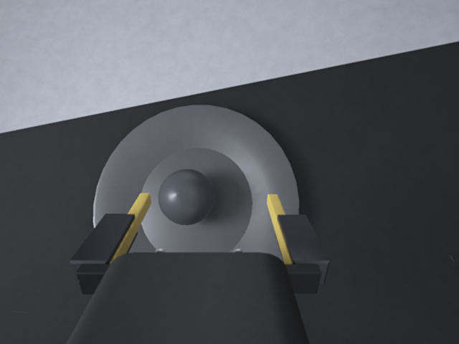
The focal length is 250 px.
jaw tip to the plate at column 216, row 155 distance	6 inches
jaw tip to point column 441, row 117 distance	13 inches
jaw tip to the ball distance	3 inches
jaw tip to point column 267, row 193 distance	6 inches
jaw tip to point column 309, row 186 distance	7 inches
